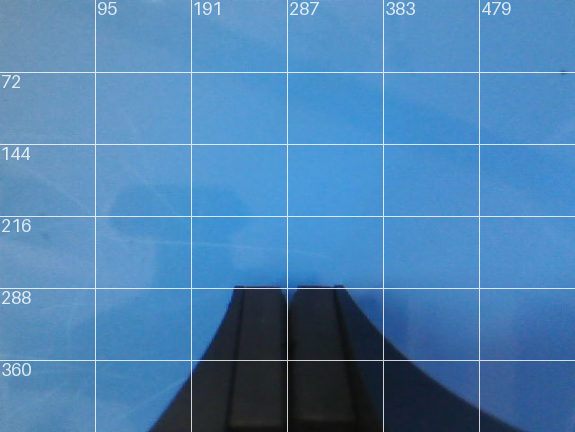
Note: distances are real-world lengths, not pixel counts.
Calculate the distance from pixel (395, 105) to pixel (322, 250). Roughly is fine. 2 inches
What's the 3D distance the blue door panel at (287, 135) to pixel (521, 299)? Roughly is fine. 3 inches
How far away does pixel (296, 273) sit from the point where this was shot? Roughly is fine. 5 inches
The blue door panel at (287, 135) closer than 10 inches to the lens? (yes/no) yes
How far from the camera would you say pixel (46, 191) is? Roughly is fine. 5 inches
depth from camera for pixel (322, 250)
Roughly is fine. 5 inches
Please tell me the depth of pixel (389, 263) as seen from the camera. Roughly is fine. 5 inches
